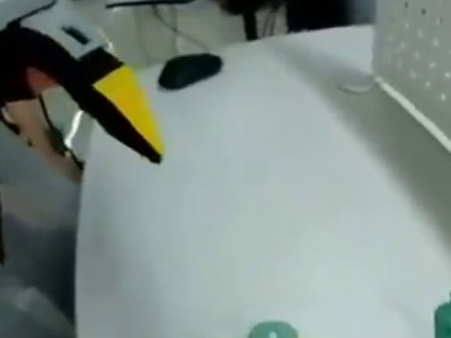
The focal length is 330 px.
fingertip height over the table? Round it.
The fingertips are 8 cm off the table.
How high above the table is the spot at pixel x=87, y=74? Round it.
Measured up from the table, the spot at pixel x=87, y=74 is at 16 cm.
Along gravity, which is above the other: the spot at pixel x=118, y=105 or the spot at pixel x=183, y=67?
Of the spot at pixel x=118, y=105 and the spot at pixel x=183, y=67, the spot at pixel x=118, y=105 is higher.
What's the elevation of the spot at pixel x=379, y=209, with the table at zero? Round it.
The spot at pixel x=379, y=209 is 0 cm above the table.
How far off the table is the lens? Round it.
The camera is 21 cm above the table.
